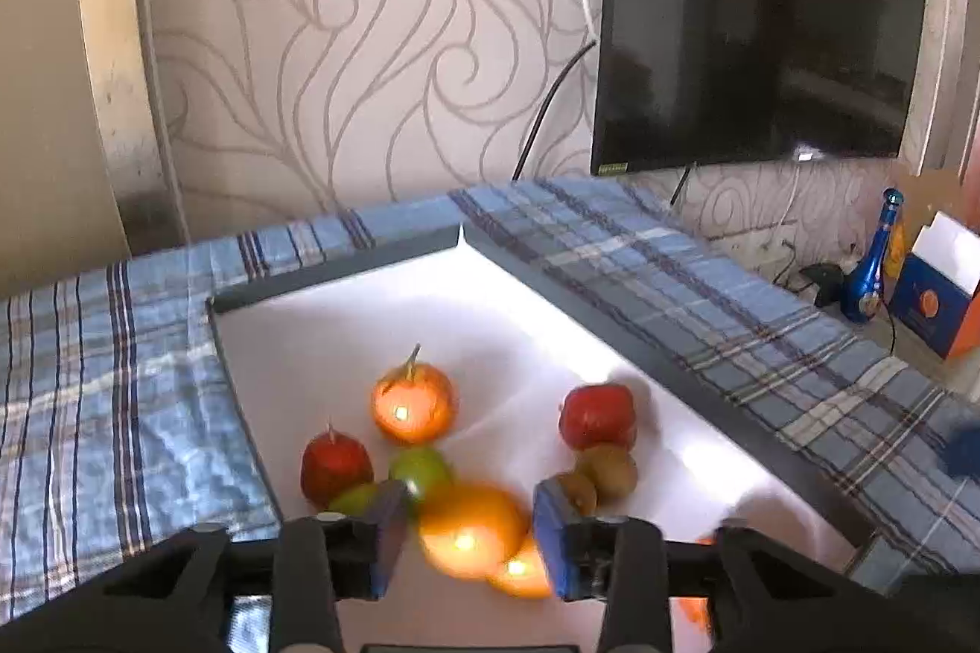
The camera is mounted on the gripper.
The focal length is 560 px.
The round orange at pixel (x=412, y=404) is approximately 4 cm in width.
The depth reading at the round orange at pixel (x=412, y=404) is 24 cm.
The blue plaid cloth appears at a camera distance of 26 cm.
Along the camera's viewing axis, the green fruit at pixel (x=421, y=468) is 21 cm out.
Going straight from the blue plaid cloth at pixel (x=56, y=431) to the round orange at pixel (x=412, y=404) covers 22 cm.
